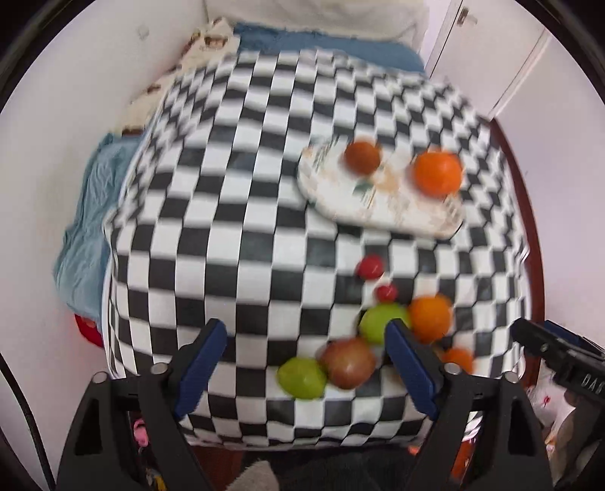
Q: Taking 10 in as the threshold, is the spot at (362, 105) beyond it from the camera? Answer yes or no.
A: Yes
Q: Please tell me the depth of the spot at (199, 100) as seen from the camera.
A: 31.2 cm.
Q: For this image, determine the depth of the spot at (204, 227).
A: Close to 25.4 cm.
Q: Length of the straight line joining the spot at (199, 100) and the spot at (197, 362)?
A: Best guess: 42.1 cm.
